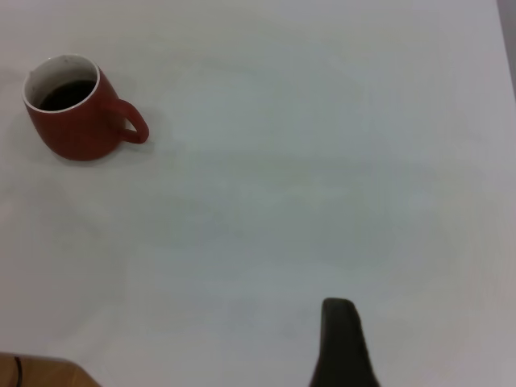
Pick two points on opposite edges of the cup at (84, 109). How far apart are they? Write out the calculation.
Real span ≈ 9.9 cm
Opposite edges: (46, 143), (111, 85)
Apparent span = sqrt((111 - 46)^2 + (143 - 85)^2) = 87 px
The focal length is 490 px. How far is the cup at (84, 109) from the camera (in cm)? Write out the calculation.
Depth = focal length * real span / apparent span = 490 * 9.9 / 87 = 55.8 cm
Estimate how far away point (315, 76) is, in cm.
63.4
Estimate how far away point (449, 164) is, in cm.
57.0
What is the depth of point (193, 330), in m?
0.485
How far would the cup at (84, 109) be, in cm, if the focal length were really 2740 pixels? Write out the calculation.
Depth = focal length * real span / apparent span = 2740 * 9.9 / 87 = 311.8 cm
